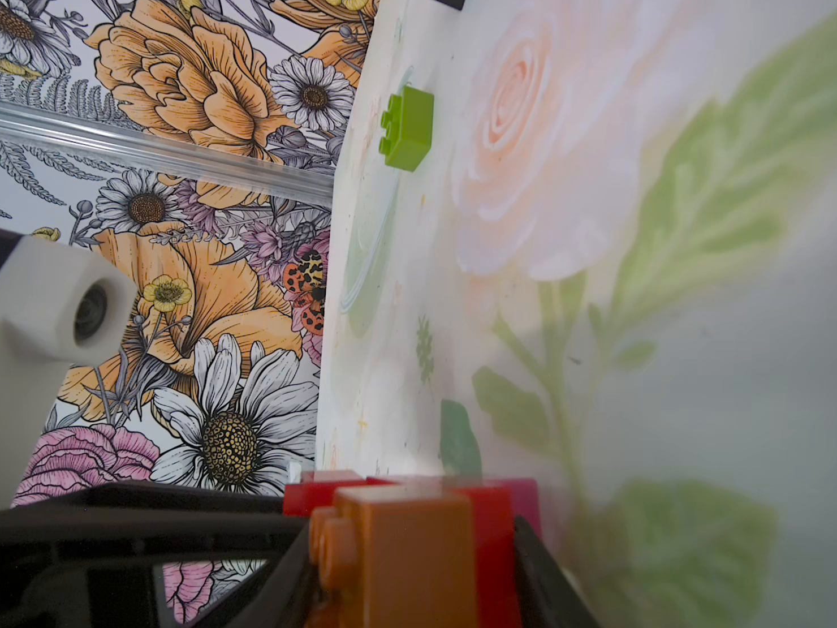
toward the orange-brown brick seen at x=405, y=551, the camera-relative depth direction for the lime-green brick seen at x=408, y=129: closer
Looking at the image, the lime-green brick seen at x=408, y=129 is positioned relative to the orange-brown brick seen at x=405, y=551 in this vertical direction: up.
